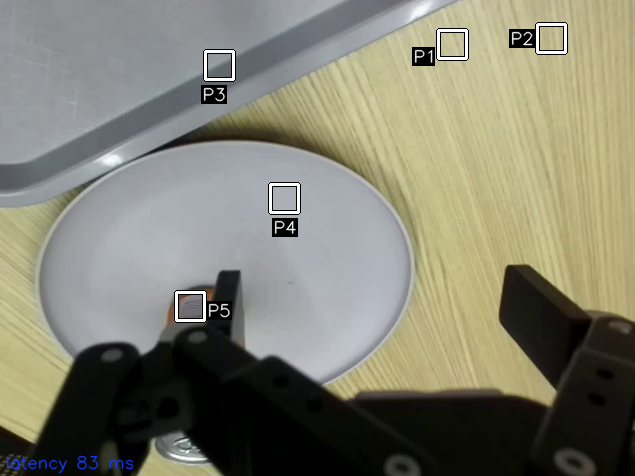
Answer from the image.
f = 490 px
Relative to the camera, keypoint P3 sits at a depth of 0.25 m.
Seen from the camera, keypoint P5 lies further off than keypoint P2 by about 0.05 m.
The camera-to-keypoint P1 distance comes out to 0.27 m.
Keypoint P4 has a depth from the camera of 0.31 m.
